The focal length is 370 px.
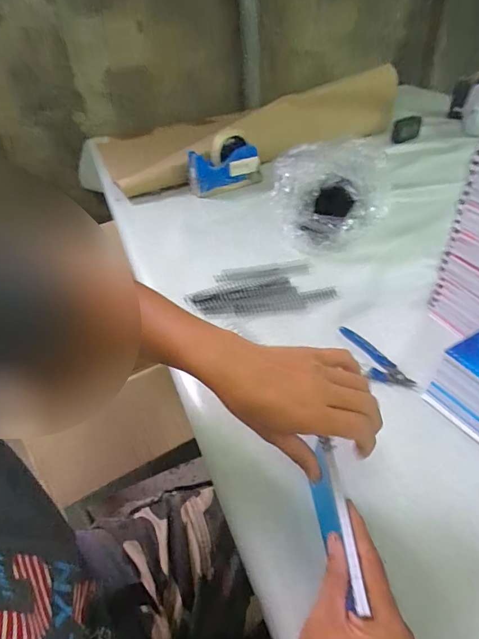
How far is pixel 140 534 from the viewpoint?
0.429 metres

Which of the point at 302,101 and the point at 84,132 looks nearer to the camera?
the point at 302,101

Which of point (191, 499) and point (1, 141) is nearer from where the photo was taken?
point (191, 499)

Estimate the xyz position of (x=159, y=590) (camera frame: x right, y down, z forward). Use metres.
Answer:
(-0.085, 0.290, 0.387)

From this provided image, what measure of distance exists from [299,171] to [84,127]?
0.857 meters

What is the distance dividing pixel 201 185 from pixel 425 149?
1.934 ft

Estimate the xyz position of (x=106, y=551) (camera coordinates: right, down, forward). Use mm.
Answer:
(-152, 266, 418)

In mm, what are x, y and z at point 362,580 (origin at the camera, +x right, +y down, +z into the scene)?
(79, 169, 229)

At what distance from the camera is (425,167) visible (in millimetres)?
904

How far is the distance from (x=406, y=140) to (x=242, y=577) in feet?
3.594

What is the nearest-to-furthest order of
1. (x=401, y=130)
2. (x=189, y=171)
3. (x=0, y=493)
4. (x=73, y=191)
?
1. (x=0, y=493)
2. (x=189, y=171)
3. (x=401, y=130)
4. (x=73, y=191)

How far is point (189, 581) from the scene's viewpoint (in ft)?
1.346

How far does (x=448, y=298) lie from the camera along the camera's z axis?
0.488 m

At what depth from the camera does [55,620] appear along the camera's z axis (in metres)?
0.237

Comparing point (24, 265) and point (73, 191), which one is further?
point (24, 265)

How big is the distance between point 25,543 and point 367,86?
1.068m

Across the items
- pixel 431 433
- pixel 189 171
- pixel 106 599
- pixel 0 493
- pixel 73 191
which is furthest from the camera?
pixel 73 191

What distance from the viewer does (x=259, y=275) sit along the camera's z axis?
59.9 cm

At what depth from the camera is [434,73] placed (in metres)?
1.701

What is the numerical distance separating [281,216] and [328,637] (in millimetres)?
568

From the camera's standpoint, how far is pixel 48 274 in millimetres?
1479

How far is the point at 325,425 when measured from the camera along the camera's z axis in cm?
26.5

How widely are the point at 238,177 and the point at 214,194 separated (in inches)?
2.69
